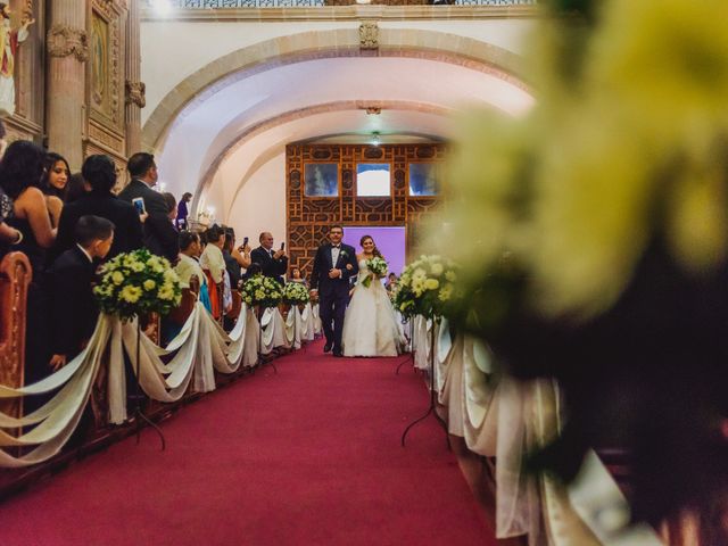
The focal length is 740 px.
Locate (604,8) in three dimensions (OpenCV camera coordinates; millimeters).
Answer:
(127, -140, 394)

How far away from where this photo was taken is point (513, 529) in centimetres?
195

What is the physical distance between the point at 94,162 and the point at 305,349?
7.97m

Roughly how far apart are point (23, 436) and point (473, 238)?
10.3 ft

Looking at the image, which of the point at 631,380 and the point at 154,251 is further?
the point at 154,251

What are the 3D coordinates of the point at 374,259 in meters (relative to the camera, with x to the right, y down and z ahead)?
(0.14, -0.16, 9.36)

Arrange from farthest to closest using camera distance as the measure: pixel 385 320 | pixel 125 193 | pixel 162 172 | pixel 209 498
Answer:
1. pixel 162 172
2. pixel 385 320
3. pixel 125 193
4. pixel 209 498

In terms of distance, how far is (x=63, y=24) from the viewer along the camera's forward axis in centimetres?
776

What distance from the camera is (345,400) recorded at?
542 cm

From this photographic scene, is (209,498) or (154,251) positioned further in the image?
(154,251)

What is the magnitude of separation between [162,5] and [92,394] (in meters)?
10.4

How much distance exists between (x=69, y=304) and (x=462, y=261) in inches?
140

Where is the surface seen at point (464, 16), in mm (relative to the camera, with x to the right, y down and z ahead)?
(1766, -4500, 13039)

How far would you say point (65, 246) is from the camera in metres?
3.99

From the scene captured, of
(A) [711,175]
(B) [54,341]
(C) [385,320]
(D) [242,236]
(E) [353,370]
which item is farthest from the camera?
(D) [242,236]

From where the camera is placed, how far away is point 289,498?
2.79 m

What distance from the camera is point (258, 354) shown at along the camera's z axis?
8.12 m

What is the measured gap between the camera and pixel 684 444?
0.40 metres

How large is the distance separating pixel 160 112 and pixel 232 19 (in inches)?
81.0

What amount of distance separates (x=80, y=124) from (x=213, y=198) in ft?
35.0

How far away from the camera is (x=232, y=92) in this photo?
48.4ft

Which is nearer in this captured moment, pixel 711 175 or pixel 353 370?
pixel 711 175

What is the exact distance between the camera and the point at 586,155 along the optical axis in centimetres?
37
